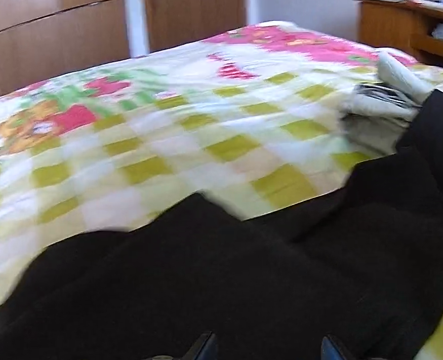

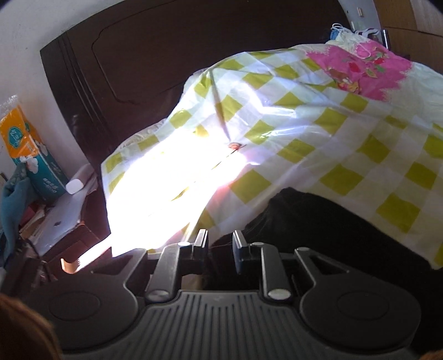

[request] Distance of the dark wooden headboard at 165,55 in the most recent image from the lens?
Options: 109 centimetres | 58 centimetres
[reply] 58 centimetres
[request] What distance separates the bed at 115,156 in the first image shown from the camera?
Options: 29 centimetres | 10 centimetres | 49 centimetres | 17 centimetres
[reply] 49 centimetres
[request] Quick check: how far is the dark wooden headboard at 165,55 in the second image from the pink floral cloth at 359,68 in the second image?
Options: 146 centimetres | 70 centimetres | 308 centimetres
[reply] 70 centimetres
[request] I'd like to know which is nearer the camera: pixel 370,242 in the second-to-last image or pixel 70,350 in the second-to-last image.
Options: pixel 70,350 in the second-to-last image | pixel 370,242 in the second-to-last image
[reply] pixel 70,350 in the second-to-last image
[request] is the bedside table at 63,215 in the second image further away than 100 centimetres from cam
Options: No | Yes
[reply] No
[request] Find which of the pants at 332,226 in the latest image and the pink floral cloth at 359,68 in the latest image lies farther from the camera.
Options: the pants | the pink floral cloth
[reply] the pink floral cloth
